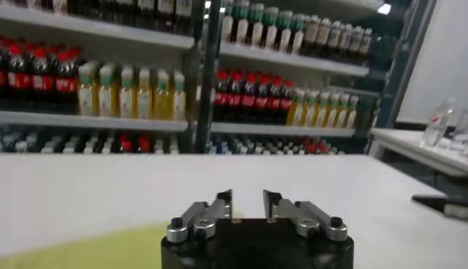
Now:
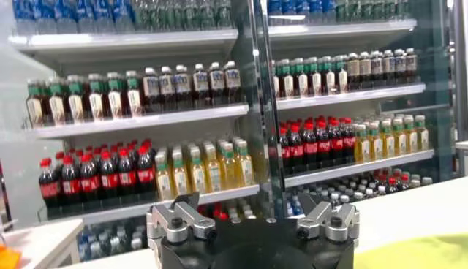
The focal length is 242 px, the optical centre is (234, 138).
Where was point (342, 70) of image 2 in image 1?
[299, 31]
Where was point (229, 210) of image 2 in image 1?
[156, 140]
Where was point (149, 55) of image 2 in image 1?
out of view
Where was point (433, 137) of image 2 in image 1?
[359, 119]
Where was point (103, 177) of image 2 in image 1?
[10, 74]
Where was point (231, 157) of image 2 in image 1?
[164, 89]
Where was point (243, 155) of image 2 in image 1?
[178, 90]
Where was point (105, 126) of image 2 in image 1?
[19, 15]
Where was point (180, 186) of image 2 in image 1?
[104, 105]
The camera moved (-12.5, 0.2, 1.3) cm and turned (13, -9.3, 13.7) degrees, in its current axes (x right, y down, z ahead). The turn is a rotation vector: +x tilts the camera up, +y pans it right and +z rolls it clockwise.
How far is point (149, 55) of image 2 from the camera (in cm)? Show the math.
In image 1: out of view, so can't triangulate
Depth ≈ 118.9 cm
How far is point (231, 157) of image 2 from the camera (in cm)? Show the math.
In image 1: (164, 89)
Lens distortion: small
Corrected for the turn = (164, 89) rotated by (-13, 9.3, -13.7) degrees = (203, 157)
Shift in x = 203 - 231 = -28 px
Pixels from centre = 203 - 234 = -31 px
Depth = (focal length * move right - pixels from centre * move ahead) / shift = (242 * (-12.5) - (-31) * 1.3) / (-28) = (-3025 - (-40.3)) / (-28) = -2984.7 / (-28) = 106.6 cm
